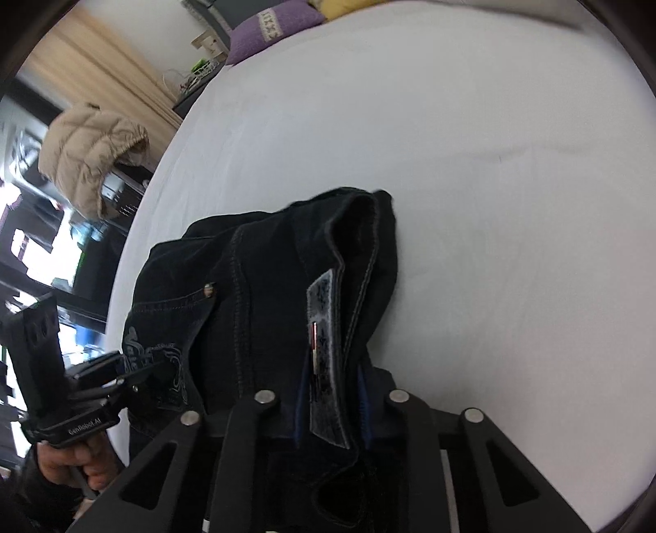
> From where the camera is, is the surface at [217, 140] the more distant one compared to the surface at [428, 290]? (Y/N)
Y
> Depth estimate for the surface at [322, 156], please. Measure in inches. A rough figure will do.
Roughly 9 in
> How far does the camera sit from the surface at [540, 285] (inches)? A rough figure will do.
Roughly 4 in
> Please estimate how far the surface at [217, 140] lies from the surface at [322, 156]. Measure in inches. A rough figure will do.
Roughly 10 in
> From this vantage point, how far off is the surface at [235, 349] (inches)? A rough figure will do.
Roughly 6 in
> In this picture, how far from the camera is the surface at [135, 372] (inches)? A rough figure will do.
Roughly 5 in
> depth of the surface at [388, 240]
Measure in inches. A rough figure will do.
Roughly 6 in
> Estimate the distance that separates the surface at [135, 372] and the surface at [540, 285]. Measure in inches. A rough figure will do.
Roughly 11 in
